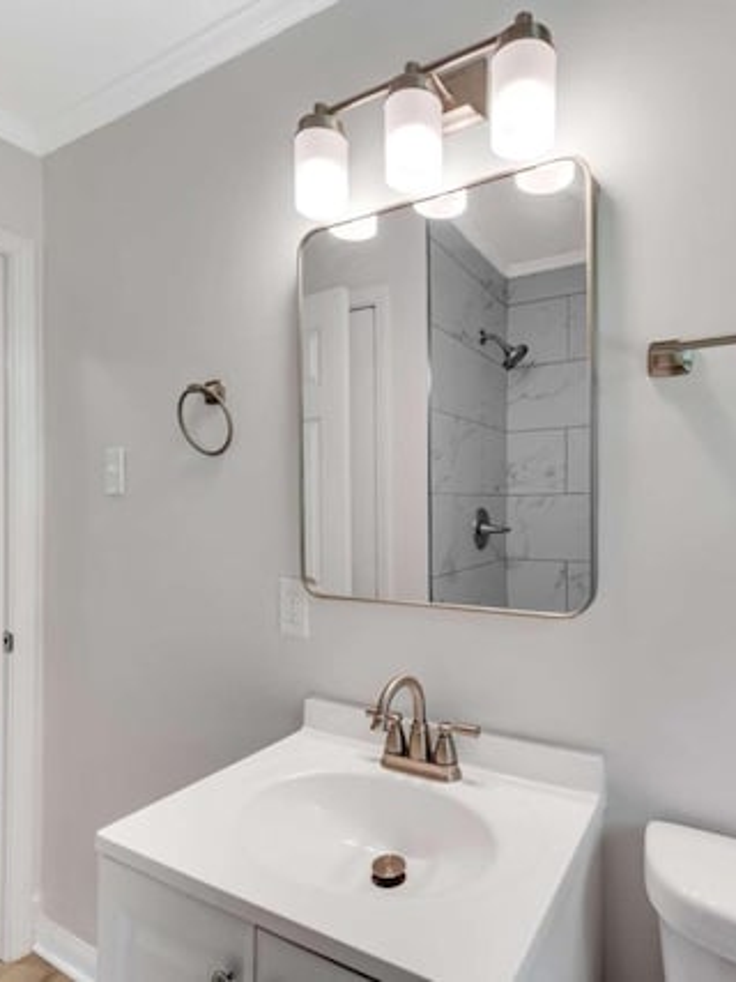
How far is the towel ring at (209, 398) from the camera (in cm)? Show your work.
Opposite edges: (209, 379), (209, 457)
Actual size ≈ 17.9 cm
Size in pixels = 457 - 379 = 78 px
Focal length ≈ 630 px
Distance = focal length · actual size / size in pixels = 630 · 17.9 / 78 = 144.6 cm
